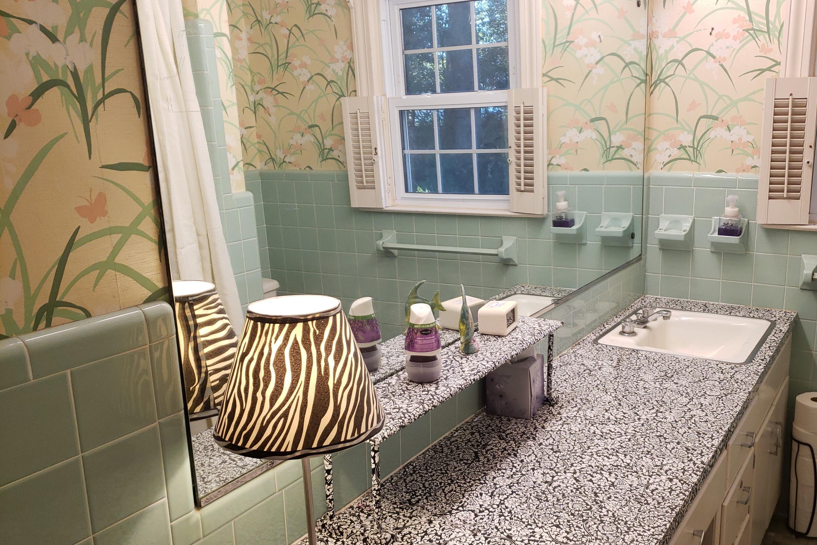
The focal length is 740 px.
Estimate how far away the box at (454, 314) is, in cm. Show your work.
Endpoints: (441, 302), (487, 302)
Actual span ≈ 10.3 cm
Apparent span = 487 − 441 = 46 px
Distance = focal length × actual span / apparent span = 740 × 10.3 / 46 = 165.7 cm
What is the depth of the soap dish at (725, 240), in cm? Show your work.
Endpoints: (707, 236), (747, 235)
Actual span ≈ 14.2 cm
Apparent span = √((747 − 707)² + (236 − 235)²) = 40 px
Distance = focal length × actual span / apparent span = 740 × 14.2 / 40 = 262.7 cm
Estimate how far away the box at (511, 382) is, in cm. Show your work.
Endpoints: (529, 355), (529, 418)
Actual span ≈ 14.9 cm
Apparent span = 418 − 355 = 63 px
Distance = focal length × actual span / apparent span = 740 × 14.9 / 63 = 175.0 cm
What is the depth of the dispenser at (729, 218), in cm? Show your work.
Endpoints: (734, 194), (729, 236)
Actual span ≈ 14.5 cm
Apparent span = √((734 − 729)² + (236 − 194)²) = 42 px
Distance = focal length × actual span / apparent span = 740 × 14.5 / 42 = 255.5 cm
